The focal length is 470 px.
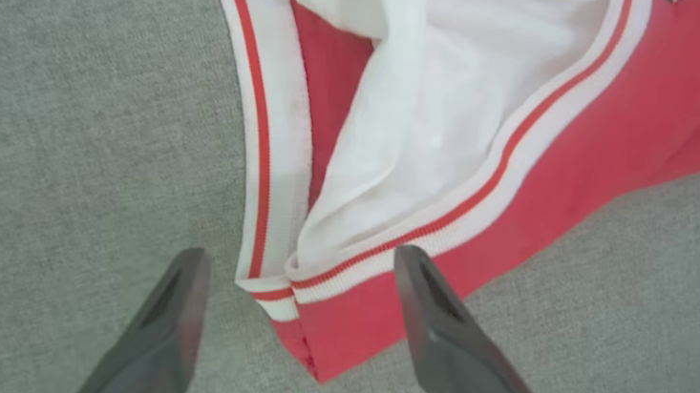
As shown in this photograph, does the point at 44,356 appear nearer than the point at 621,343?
Yes

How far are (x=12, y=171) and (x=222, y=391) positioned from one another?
0.109 metres

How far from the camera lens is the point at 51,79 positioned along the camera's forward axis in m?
0.158

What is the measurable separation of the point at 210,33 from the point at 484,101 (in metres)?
0.107

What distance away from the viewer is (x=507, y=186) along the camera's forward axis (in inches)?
7.35

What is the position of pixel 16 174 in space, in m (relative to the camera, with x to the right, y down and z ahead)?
(-0.118, -0.008, 0.156)

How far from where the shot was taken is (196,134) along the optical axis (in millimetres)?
168

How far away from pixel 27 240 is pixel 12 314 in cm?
2.6

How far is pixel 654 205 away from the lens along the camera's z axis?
22.2 cm

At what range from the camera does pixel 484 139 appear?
7.27 inches

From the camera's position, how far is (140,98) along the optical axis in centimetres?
16.4

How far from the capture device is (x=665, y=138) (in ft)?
0.653

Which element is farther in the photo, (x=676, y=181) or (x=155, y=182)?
(x=676, y=181)

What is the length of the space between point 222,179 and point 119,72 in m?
0.054

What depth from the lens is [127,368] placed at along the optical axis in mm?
71

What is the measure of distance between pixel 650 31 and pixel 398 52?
0.114 m

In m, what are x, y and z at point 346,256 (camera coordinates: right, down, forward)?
(-0.002, 0.021, 0.169)

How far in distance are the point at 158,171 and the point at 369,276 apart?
0.085 m

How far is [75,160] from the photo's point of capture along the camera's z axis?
15.9cm

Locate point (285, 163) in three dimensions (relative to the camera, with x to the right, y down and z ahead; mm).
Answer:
(-24, -12, 171)
